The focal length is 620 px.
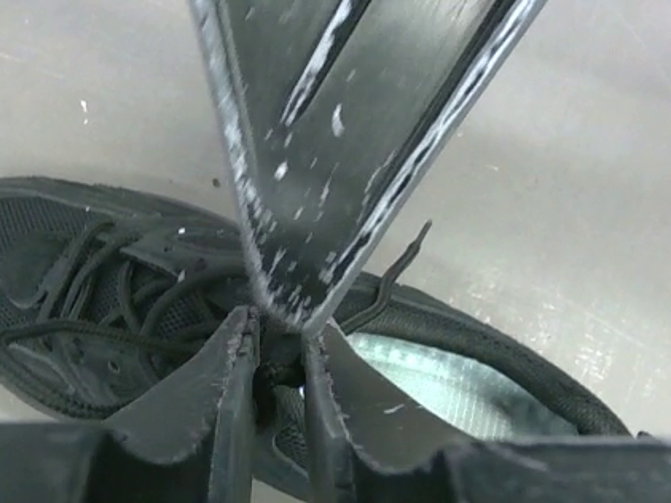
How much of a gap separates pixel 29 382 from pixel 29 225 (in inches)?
2.27

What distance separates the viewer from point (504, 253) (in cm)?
30.4

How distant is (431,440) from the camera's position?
3.00 inches

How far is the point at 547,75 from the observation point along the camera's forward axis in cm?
33.7

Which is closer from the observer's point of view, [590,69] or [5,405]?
[5,405]

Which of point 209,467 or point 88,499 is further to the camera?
point 209,467

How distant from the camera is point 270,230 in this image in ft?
0.345

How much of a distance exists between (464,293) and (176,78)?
18.3 centimetres

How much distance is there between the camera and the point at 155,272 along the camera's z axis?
19.7cm

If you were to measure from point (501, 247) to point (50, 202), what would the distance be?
203 millimetres

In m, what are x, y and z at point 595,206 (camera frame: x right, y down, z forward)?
(0.126, -0.022, 0.315)

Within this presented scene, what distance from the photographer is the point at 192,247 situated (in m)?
0.203

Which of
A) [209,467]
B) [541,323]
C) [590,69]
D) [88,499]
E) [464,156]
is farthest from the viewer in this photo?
[590,69]

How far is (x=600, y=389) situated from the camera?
28.7 centimetres

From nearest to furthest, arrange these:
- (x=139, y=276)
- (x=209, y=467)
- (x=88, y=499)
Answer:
(x=88, y=499) < (x=209, y=467) < (x=139, y=276)

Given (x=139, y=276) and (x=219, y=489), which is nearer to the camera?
(x=219, y=489)

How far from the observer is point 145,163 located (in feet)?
0.998

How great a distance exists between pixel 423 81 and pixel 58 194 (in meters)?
0.182

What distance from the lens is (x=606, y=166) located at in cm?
32.3

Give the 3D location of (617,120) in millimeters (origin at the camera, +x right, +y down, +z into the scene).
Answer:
(144, -68, 331)

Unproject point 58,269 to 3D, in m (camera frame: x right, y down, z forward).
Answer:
(-0.095, 0.006, 0.206)

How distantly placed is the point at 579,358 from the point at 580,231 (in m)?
0.062
